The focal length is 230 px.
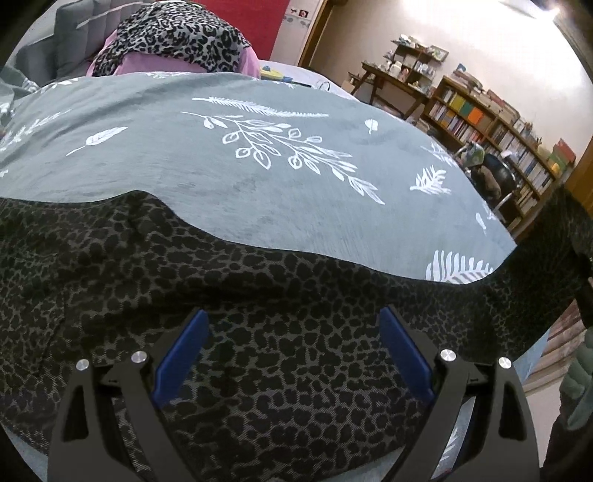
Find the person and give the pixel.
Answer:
[578,389]

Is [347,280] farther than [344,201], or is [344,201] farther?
[344,201]

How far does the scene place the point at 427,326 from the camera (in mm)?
183

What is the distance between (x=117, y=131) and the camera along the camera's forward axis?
0.24 meters

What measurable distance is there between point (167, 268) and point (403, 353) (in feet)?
0.45

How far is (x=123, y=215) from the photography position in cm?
14.4

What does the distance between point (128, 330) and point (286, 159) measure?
0.951ft

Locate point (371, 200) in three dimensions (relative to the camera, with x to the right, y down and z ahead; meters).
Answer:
(0.118, -0.067, 0.324)

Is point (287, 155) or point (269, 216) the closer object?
point (269, 216)

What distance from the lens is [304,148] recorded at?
360 millimetres

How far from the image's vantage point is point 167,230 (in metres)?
0.15

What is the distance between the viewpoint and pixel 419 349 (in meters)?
0.07

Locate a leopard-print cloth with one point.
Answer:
(178,35)

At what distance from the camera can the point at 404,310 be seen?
0.19 meters

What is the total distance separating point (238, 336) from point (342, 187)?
0.25 metres

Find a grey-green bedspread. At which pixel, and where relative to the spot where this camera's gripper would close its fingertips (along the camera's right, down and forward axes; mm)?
[230,178], offset (-74, -113, 122)

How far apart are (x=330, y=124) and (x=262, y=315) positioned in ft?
1.51

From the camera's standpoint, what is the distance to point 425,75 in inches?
75.62

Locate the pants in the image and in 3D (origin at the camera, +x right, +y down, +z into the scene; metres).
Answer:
(259, 296), at (-0.023, 0.035, 0.152)

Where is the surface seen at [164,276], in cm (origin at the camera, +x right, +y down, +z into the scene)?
(-8.1, 1.9, 12.6)

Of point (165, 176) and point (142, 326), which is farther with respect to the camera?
point (165, 176)
